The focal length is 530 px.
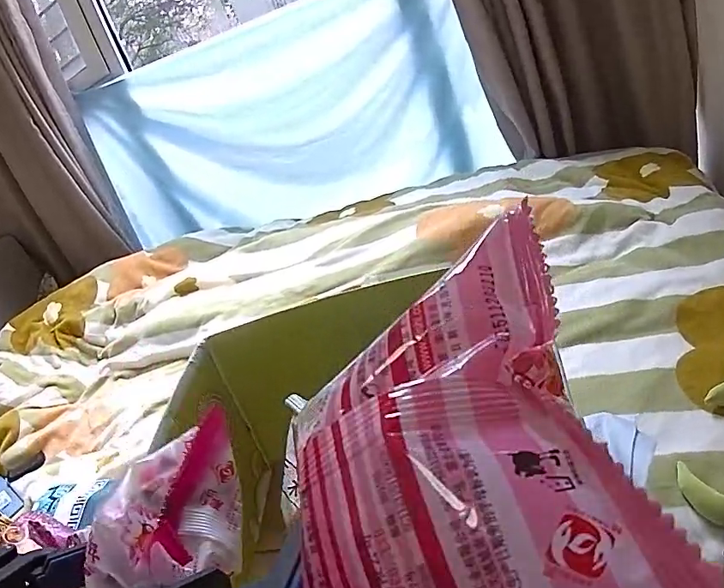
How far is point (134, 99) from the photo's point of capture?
1.523 meters

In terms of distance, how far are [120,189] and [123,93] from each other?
1.120 feet

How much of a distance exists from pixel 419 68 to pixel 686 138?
75.1 cm

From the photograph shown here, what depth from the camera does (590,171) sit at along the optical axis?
3.582ft

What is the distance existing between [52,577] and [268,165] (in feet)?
5.043

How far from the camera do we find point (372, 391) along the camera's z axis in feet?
0.353

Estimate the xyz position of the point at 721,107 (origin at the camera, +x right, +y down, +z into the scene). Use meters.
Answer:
(0.806, -0.493, 0.978)

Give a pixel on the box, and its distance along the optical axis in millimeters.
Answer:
(295, 362), 407 millimeters

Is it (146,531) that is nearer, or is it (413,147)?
(146,531)

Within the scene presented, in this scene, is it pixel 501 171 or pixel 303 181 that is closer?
pixel 501 171

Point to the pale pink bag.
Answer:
(173, 515)

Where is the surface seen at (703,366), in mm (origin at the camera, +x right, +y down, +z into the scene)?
(424, 74, 555)

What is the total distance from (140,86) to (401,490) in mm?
1749

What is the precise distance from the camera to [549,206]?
3.071 feet

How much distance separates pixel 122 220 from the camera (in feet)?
5.423

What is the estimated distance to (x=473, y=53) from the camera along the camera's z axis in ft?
3.965

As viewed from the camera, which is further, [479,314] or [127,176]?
[127,176]

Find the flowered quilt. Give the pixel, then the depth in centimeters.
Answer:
(690, 274), 69.8 centimeters

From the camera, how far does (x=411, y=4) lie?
131.1cm

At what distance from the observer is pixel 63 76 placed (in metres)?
1.393
